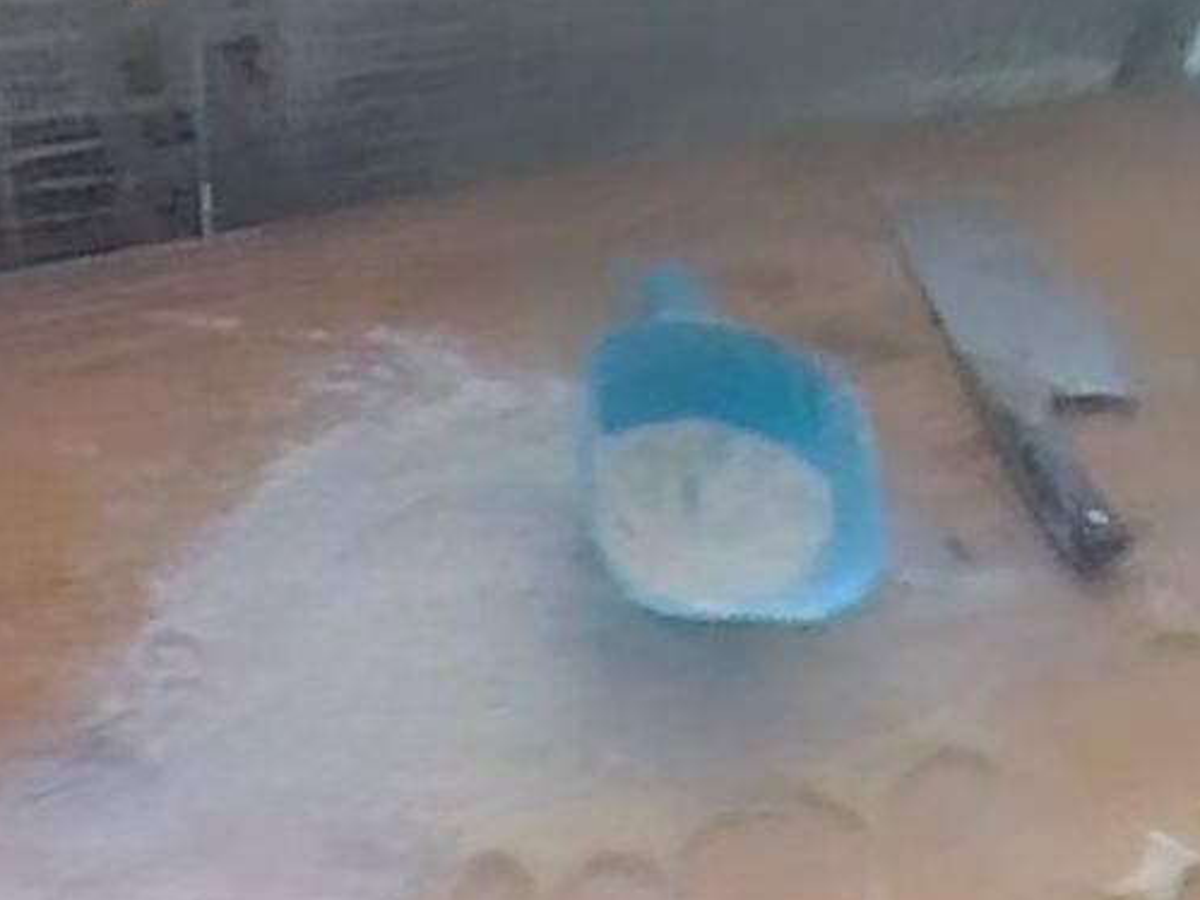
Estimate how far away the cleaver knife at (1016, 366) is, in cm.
84.5
